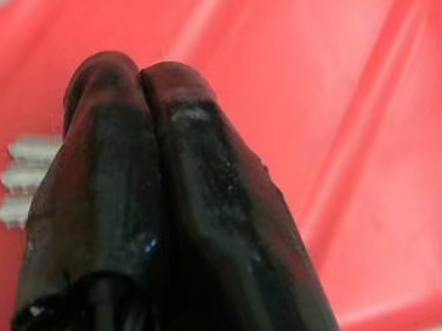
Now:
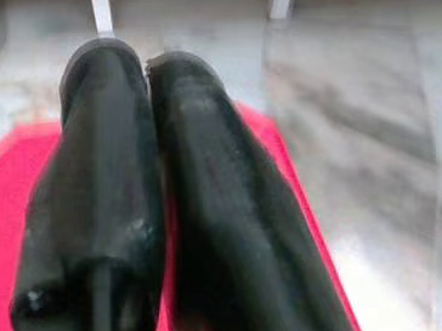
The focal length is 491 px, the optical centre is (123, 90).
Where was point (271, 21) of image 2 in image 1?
out of view
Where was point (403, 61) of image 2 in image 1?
out of view
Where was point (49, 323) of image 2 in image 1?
on the gripper
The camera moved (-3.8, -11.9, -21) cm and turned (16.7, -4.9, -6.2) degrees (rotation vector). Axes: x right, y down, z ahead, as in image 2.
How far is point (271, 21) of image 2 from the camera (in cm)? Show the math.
Match in image 1: out of view, so can't triangulate
Depth by eye ≈ 114.5 cm
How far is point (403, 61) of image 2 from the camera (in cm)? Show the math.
Match in image 1: out of view, so can't triangulate
Depth by eye ≈ 102.9 cm
